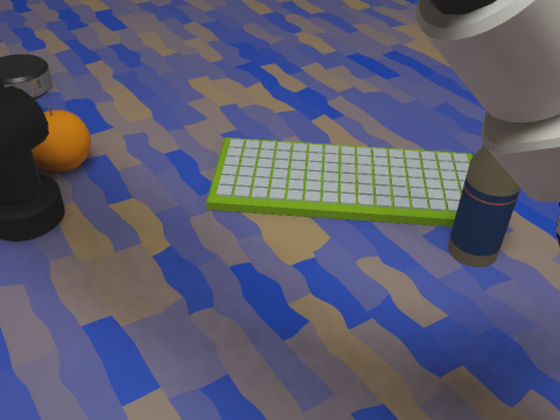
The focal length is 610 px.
- Find out if the bottle at pixel (483, 211) is farther than 0.42m from the camera
(yes/no)
- Yes
- between the spot at (345, 184) and the can at pixel (25, 74) which is further from camera
Tell me briefly.
- I think the can at pixel (25, 74).
- How much distance lies between the bottle at pixel (483, 211) and the can at pixel (25, 74), point to point? Tell me briefly.
- I get 0.616m.
- Now determine: the keyboard at pixel (338, 181) or the spot at (536, 187), which is farther from the camera? Tell me briefly.
- the keyboard at pixel (338, 181)
- Find the distance between the spot at (356, 196) and the camera. Tell me briefly.
- Roughly 0.663m from the viewpoint.
- Guess how far the spot at (509, 295) is from the lens. Tell me briefly.
- About 0.570m.
- How far does the camera sit from the spot at (480, 197)? Tell me briefly.
- It's 0.554m away.
